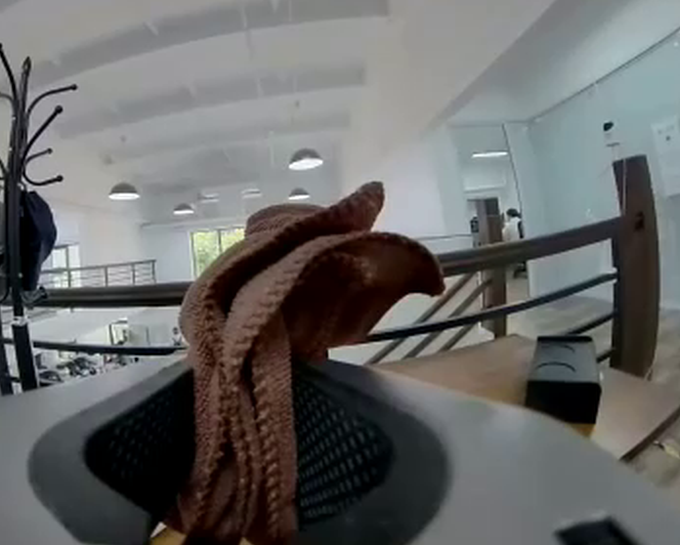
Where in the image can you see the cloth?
[266, 333]

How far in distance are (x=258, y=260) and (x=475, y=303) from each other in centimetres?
300.5

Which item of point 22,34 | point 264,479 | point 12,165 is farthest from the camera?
point 22,34

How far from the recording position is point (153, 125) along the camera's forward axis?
388.1 centimetres

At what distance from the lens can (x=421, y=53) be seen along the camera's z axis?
2737 millimetres

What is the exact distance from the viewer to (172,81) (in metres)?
3.124

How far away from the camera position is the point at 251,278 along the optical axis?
0.095 m

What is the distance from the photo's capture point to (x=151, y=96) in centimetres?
328.2

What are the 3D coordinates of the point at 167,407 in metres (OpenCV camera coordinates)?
(-0.045, 0.040, 0.071)

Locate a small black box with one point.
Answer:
[563,379]

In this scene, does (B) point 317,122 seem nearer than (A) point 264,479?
No

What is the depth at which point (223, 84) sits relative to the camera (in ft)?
11.732

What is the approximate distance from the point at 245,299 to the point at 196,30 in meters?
3.962

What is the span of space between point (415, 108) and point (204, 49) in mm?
2741

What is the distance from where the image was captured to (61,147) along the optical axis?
337.5 centimetres

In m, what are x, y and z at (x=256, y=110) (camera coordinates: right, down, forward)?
(-1.278, -2.721, 4.348)

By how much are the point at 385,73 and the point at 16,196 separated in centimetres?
442.4

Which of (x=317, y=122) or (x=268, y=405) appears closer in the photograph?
(x=268, y=405)

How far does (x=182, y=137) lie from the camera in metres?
4.540
